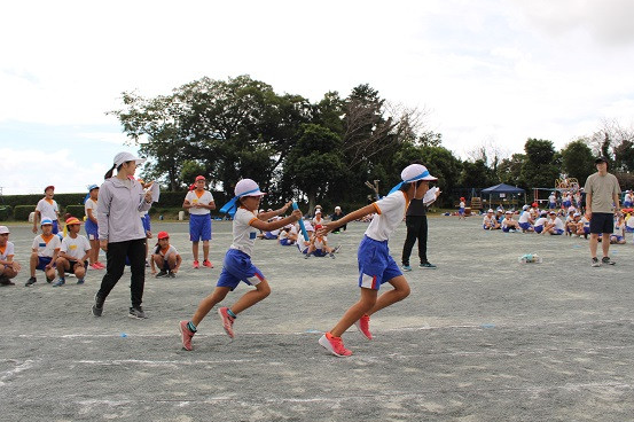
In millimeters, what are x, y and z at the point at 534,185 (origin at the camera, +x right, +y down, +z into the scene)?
(20741, -2463, 58283)

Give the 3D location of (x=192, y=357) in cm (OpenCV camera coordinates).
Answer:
(-117, 137, 573)

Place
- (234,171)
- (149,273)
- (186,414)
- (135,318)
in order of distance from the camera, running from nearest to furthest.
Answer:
(186,414)
(135,318)
(149,273)
(234,171)

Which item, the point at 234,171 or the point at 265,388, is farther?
the point at 234,171

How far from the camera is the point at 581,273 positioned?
11484 mm

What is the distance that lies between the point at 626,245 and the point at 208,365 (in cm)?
1591

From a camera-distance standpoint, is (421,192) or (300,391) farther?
(421,192)

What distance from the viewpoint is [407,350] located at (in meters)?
5.88

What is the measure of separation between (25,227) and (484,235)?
1092 inches

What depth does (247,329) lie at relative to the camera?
6.96 meters

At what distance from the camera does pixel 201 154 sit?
51843mm

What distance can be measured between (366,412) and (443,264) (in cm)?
966

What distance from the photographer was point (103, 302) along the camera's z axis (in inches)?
315

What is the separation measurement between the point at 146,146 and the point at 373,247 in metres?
49.9

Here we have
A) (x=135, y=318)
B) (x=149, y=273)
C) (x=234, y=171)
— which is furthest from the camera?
(x=234, y=171)

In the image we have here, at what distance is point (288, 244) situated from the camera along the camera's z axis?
65.3ft

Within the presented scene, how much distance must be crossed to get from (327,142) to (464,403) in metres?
46.3

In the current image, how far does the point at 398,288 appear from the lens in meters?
6.19

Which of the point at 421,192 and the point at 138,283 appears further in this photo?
the point at 138,283

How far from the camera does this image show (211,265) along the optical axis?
1333 centimetres

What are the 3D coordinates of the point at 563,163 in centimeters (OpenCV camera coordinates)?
(2403, -465, 5966)

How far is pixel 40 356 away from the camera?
5796mm

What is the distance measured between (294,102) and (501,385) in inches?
2002
